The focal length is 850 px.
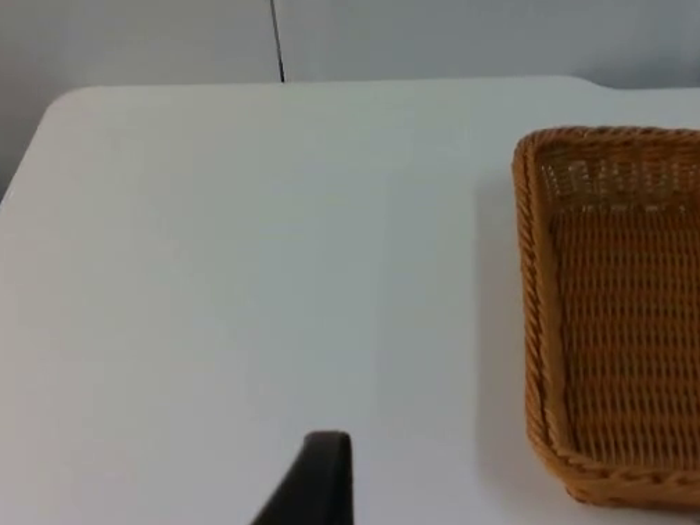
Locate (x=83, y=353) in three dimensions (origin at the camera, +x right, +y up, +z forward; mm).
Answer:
(-175, -60, 570)

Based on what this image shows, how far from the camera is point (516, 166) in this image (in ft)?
1.992

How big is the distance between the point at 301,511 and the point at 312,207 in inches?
21.51

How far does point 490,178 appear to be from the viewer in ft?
2.236

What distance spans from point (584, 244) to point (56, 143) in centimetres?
44.9

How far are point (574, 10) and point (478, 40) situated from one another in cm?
8.6

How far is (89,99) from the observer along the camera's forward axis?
0.788m

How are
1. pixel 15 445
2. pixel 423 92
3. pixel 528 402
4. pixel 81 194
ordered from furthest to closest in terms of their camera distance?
pixel 423 92
pixel 81 194
pixel 15 445
pixel 528 402

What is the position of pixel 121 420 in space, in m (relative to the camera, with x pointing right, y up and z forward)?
(-0.140, -0.097, 0.531)

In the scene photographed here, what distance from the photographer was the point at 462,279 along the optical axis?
60.2 centimetres

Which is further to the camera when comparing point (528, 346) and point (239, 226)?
point (239, 226)

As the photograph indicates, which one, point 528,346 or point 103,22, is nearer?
point 528,346

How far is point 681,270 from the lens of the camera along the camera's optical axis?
1.906 feet

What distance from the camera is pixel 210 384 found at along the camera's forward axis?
21.52 inches

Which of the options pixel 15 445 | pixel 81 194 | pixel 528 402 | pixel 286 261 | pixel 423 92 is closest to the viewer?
pixel 528 402

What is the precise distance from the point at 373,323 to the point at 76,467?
0.670ft

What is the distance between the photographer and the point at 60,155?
0.729 meters

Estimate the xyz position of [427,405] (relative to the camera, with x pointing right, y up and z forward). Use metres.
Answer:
(0.048, -0.089, 0.527)

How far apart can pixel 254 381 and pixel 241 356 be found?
0.023 m

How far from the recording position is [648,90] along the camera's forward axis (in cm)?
76.0

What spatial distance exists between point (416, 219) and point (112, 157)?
267 millimetres

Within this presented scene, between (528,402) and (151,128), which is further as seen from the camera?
(151,128)

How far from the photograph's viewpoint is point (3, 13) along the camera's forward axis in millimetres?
748
